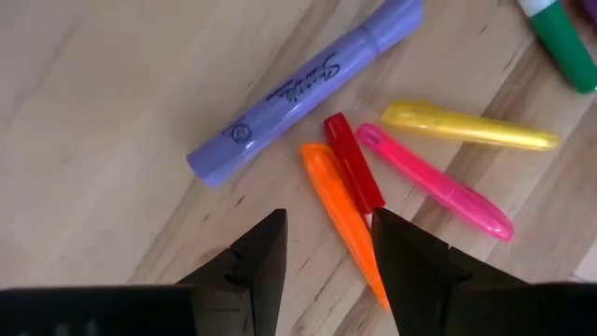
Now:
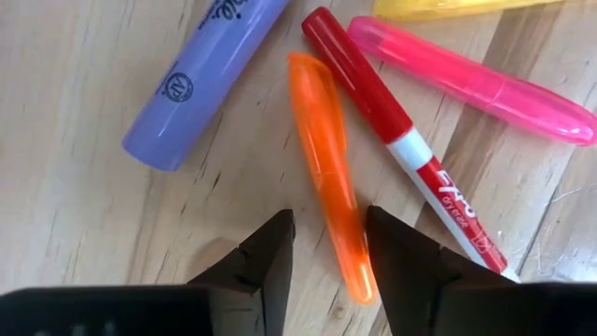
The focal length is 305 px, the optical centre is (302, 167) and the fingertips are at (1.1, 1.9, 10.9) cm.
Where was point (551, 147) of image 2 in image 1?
[481, 238]
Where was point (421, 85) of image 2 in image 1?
[400, 175]
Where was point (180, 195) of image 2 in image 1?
[208, 204]
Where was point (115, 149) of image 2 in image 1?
[176, 158]
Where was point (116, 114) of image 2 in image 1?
[185, 134]
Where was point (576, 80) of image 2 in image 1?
[503, 198]
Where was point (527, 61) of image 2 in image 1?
[474, 176]
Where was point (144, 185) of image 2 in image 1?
[185, 190]
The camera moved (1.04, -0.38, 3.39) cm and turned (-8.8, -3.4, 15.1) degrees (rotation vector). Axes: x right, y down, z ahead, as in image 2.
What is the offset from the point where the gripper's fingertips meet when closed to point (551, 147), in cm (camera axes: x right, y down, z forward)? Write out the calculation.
Match in image 1: (481, 238)
Lens distortion: small
With the camera's turn undone = (481, 238) rotated by (8.8, 3.4, -15.1) degrees = (510, 140)
Disparity in x = 510 - 551 = -41 px
Pixels from centre = 510 - 302 = 208 px
Depth = (focal length · move right - pixels from centre · move ahead) / disparity = (305 · 1.04 - 208 · 3.39) / (-41) = (317.2 - 705.12) / (-41) = -387.92 / (-41) = 9.5 cm
Right of the camera = (x - centre x) · depth / focal length = (551 - 302) · 9.5 / 305 = 7.8 cm
Down from the camera = (y - centre y) · depth / focal length = (147 - 167) · 9.5 / 305 = -0.6 cm
Offset = (right, down, depth) - fingertips = (7.8, -0.6, 9.5) - (1.1, 1.9, 10.9) = (6.7, -2.5, -1.4) cm
Between the fingers? no
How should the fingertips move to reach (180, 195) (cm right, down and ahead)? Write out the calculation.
Match in image 1: (208, 204)
Lens distortion: small
With the camera's turn undone = (208, 204) rotated by (8.8, 3.4, -15.1) degrees = (235, 177)
Disparity in x = 235 - 180 = 55 px
Pixels from centre = 235 - 302 = -67 px
Depth = (focal length · move right - pixels from centre · move ahead) / disparity = (305 · 1.04 - (-67) · 3.39) / 55 = (317.2 - (-227.13)) / 55 = 544.33 / 55 = 9.9 cm
Right of the camera = (x - centre x) · depth / focal length = (180 - 302) · 9.9 / 305 = -4.0 cm
Down from the camera = (y - centre y) · depth / focal length = (195 - 167) · 9.9 / 305 = 0.9 cm
Offset = (right, down, depth) - fingertips = (-4.0, 0.9, 9.9) - (1.1, 1.9, 10.9) = (-5.1, -1.0, -1.0) cm
Between the fingers? no
